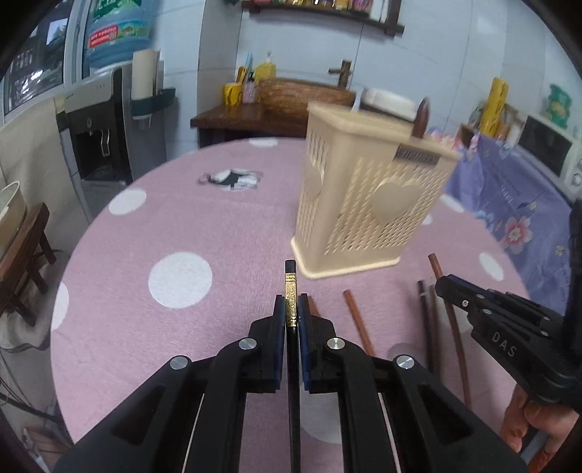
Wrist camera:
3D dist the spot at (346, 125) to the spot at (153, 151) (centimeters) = 89.5
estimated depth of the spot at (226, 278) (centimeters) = 21.6
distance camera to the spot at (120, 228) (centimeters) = 24.1
